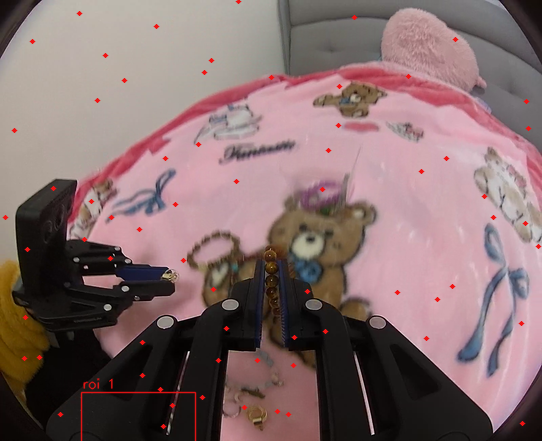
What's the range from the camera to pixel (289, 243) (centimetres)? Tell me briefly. Close to 25.5 centimetres.
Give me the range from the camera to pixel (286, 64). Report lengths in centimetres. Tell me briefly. 102.1 centimetres from the camera.
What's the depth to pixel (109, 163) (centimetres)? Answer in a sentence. The camera is 55.6 centimetres from pixel (109, 163).
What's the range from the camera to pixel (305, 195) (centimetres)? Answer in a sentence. The camera is 31.0 centimetres from pixel (305, 195).
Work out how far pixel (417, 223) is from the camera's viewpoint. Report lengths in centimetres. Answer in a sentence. Its depth is about 22.1 centimetres.
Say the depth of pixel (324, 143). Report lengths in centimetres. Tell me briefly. 38.8 centimetres, roughly.
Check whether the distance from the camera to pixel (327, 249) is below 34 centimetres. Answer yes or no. Yes.
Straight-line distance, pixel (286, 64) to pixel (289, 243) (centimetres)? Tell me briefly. Best guess: 121.4 centimetres.
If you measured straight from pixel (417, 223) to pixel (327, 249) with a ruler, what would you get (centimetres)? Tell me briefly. 12.8 centimetres
